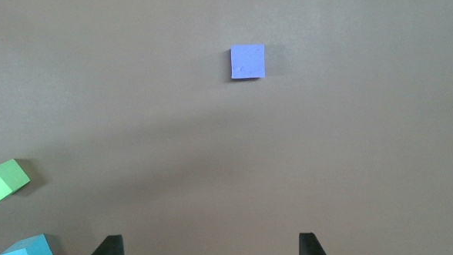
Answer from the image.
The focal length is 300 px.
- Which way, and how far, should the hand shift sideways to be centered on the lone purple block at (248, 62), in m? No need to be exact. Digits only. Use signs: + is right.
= 0.04
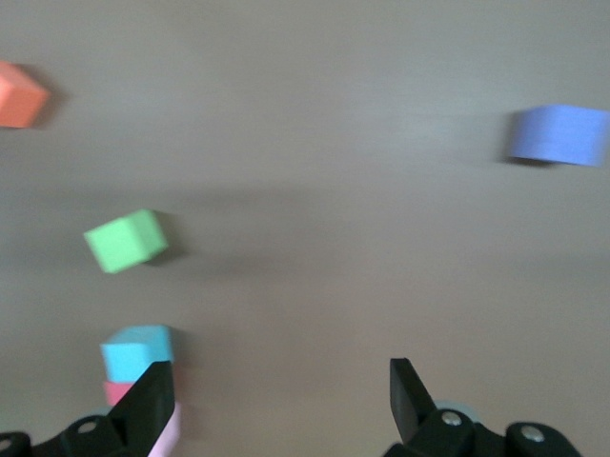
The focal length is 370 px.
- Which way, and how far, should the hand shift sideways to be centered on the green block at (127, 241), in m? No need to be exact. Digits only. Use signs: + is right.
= -0.22
